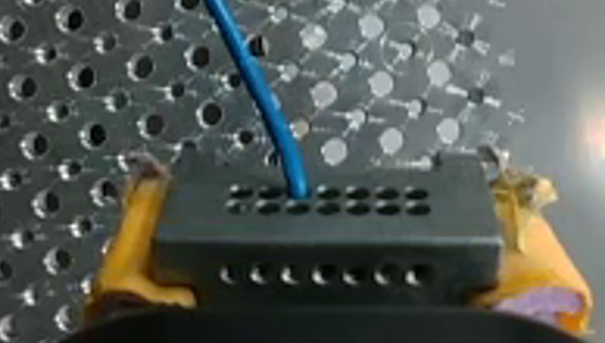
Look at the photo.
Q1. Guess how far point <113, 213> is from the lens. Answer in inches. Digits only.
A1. 12.9

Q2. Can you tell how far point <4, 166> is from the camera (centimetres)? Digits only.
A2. 32.8

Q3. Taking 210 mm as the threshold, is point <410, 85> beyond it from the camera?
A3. Yep.

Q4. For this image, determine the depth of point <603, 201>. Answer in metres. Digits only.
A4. 0.332

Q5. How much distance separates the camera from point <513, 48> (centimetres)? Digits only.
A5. 32.6

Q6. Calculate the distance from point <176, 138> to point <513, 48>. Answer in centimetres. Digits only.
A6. 12.2

